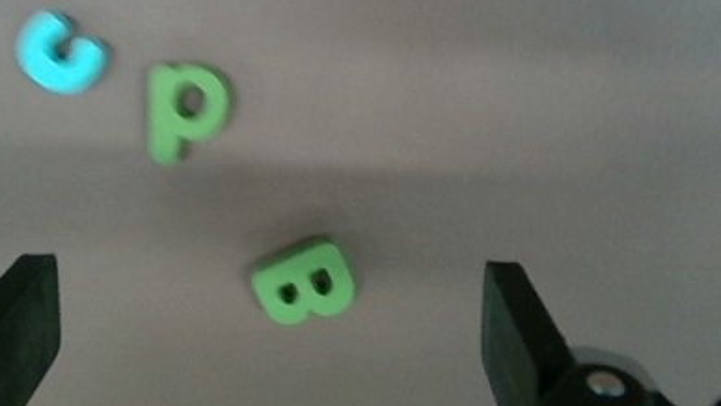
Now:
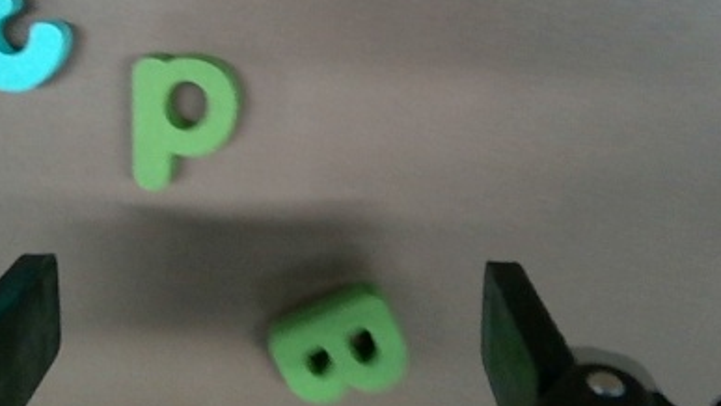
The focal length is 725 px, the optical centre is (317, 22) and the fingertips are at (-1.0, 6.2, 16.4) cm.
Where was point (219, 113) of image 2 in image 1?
[213, 107]
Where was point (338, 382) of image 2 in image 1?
[302, 308]
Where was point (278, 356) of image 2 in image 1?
[258, 289]
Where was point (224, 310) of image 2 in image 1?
[217, 254]
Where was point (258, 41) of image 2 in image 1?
[244, 52]
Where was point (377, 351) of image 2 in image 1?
[332, 285]
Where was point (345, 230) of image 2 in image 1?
[311, 193]
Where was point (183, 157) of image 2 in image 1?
[187, 140]
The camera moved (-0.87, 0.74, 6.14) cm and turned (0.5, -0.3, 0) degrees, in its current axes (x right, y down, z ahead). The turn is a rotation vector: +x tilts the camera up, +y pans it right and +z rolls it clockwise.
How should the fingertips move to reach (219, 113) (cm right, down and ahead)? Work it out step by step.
Match in image 1: (213, 107)
Lens distortion: small
Without the rotation = (213, 107) rotated by (-0.5, 0.3, 0) degrees = (217, 113)
Shift in x = 217 - 219 = -2 px, too small to triangulate
Estimated depth ≈ 17.3 cm
Right of the camera = (x - centre x) · depth / focal length = (219 - 317) · 17.3 / 725 = -2.3 cm
Down from the camera = (y - centre y) · depth / focal length = (113 - 22) · 17.3 / 725 = 2.2 cm
From the fingertips = (right, down, depth) - fingertips = (-2.3, 2.2, 17.3) - (-1.0, 6.2, 16.4) = (-1.3, -4.0, 0.9) cm
Between the fingers? no
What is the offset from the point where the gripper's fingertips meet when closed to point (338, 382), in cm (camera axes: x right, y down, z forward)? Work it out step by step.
Match in image 1: (302, 308)
Lens distortion: small
Without the rotation = (302, 308) rotated by (-0.5, 0.3, 0) degrees = (306, 315)
Shift in y = 315 - 382 = -67 px
Pixels from centre = 315 - 22 = 293 px
Depth = (focal length · move down - pixels from centre · move ahead) / shift = (725 · 0.74 - 293 · 6.14) / (-67) = (536.5 - 1799.02) / (-67) = -1262.52 / (-67) = 18.8 cm
Right of the camera = (x - centre x) · depth / focal length = (338 - 317) · 18.8 / 725 = 0.5 cm
Down from the camera = (y - centre y) · depth / focal length = (382 - 22) · 18.8 / 725 = 9.3 cm
From the fingertips = (right, down, depth) - fingertips = (0.5, 9.3, 18.8) - (-1.0, 6.2, 16.4) = (1.5, 3.1, 2.4) cm
Between the fingers? no
